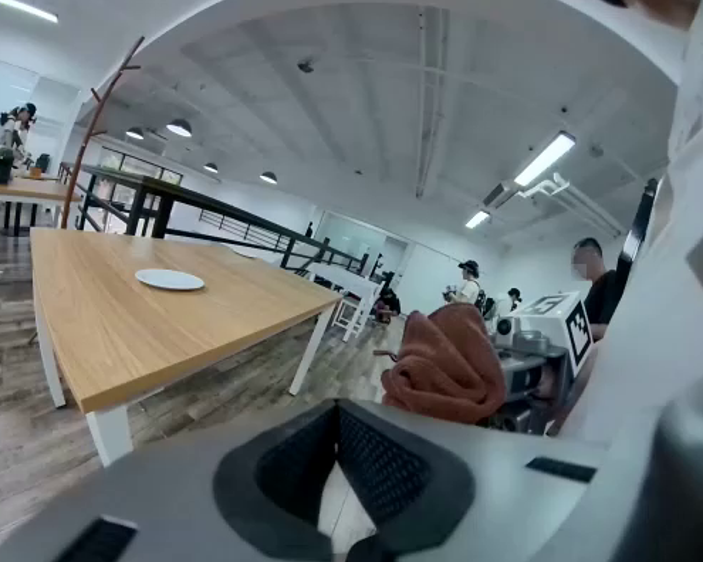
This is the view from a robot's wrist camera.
Depth estimate for the spot at pixel (482,236), please. Answer: Roughly 553 cm
Depth estimate for the spot at pixel (148,259), please. Answer: Roughly 49 cm
Depth estimate for the spot at pixel (381,203), please. Answer: Roughly 572 cm
Depth estimate for the spot at pixel (409,273), please. Answer: Roughly 577 cm
Depth estimate for the spot at pixel (301,464), please. Answer: Roughly 7 cm
